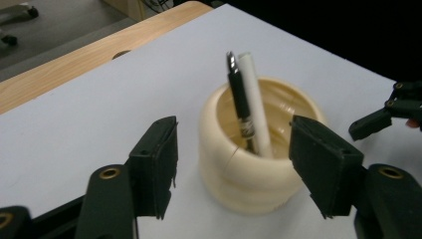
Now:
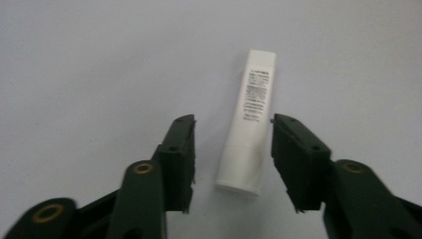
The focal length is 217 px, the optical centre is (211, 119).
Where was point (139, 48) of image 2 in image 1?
out of view
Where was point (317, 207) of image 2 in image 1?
on the gripper
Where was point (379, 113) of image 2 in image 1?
out of view
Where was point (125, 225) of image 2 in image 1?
on the gripper
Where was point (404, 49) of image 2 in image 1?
out of view
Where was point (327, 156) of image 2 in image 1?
on the gripper
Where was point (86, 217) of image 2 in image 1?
on the gripper
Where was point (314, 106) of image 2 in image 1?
out of view
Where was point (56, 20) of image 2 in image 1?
out of view
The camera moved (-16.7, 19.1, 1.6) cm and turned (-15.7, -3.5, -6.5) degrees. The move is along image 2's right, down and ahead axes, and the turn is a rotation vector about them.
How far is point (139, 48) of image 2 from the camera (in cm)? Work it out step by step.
Same point in image 1: out of view, so can't triangulate
Depth by eye ≈ 16.2 cm
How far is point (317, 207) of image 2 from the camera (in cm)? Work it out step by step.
Same point in image 1: it moves with the camera, so can't triangulate
Depth by eye ≈ 7.5 cm
